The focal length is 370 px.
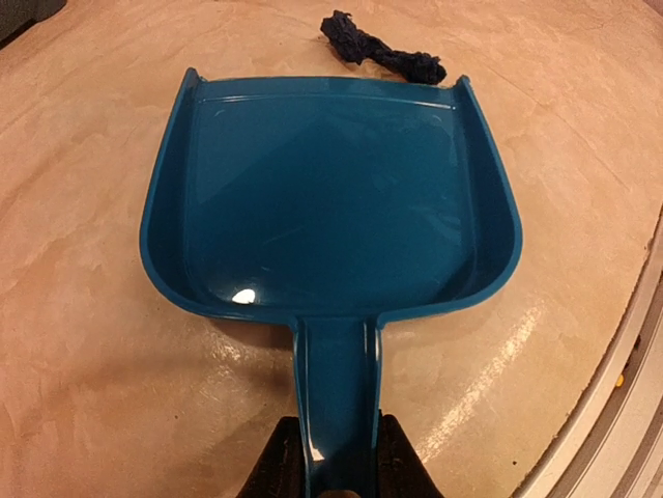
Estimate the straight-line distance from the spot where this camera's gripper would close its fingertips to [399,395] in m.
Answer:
0.03

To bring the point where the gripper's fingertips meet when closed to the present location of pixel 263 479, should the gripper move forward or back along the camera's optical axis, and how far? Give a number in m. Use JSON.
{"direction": "back", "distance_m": 0.030}

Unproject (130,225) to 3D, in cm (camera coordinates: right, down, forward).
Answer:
(-7.9, -0.9, 12.8)

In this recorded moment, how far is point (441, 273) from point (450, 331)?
2.0cm

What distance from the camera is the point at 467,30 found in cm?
18.7

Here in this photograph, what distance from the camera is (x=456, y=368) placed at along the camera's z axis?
11.1cm

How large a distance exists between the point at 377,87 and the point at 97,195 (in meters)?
0.13

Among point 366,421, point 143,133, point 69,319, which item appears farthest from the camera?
point 143,133

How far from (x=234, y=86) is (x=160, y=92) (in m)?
0.04

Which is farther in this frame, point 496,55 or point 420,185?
point 496,55

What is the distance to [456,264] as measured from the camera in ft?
0.40

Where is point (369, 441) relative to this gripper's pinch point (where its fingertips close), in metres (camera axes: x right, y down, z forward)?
(0.008, -0.002, -0.010)

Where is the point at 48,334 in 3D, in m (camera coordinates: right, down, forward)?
(-0.110, 0.033, 0.109)

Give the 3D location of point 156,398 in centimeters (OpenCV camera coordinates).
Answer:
(-5.8, 4.9, 10.4)

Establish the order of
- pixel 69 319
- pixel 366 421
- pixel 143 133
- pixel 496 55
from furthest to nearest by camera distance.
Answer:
1. pixel 496 55
2. pixel 143 133
3. pixel 69 319
4. pixel 366 421

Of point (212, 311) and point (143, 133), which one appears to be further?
point (143, 133)

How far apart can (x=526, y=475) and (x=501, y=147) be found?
0.440 ft

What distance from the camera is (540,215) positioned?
13.6 cm

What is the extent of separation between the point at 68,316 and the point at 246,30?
171 mm

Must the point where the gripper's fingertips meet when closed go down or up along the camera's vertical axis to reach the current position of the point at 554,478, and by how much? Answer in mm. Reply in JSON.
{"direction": "down", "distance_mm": 30}

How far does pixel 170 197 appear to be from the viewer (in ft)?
0.38

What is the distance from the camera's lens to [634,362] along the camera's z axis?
0.11 m

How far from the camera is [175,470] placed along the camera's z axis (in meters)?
0.10

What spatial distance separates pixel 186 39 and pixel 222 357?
175mm

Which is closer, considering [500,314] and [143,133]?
[500,314]

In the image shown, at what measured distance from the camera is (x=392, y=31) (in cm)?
18.1

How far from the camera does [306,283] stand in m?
0.12
